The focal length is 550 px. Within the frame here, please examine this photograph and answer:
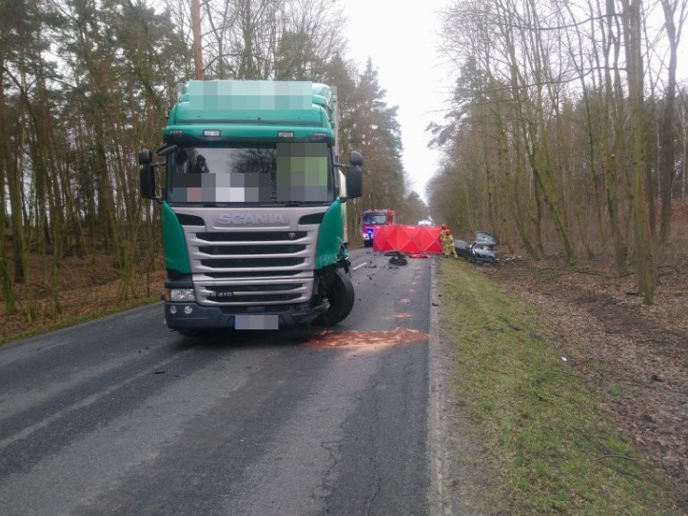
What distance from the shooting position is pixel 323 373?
22.6 ft

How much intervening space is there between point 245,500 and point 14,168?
1277cm

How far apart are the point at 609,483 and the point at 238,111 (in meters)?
6.57

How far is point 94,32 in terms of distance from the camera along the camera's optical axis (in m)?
14.9

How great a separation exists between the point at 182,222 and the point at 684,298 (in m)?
12.2

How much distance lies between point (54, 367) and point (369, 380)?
440 centimetres

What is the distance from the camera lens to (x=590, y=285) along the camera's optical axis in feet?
58.4

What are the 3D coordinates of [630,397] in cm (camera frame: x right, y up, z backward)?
(365, -178, -691)

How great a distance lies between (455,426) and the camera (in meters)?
5.07

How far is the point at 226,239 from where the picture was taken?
302 inches

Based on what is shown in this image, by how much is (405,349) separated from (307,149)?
3.24 m

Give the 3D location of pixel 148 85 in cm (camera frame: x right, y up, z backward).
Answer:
(-469, 416, -1347)

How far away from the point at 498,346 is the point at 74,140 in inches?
752

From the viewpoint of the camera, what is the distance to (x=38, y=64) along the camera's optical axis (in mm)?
13514

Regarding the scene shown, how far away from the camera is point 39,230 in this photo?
15005 mm

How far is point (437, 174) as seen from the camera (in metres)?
74.2

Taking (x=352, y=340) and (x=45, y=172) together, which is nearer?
(x=352, y=340)

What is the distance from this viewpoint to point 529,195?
31.2 meters

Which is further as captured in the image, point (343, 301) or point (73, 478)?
point (343, 301)

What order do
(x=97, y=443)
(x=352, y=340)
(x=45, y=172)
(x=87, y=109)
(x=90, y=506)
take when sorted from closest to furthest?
1. (x=90, y=506)
2. (x=97, y=443)
3. (x=352, y=340)
4. (x=45, y=172)
5. (x=87, y=109)

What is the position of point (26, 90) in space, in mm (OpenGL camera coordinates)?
(-7204, 3793, -12807)

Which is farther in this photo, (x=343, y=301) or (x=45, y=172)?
(x=45, y=172)

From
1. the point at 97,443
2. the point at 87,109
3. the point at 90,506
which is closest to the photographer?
the point at 90,506
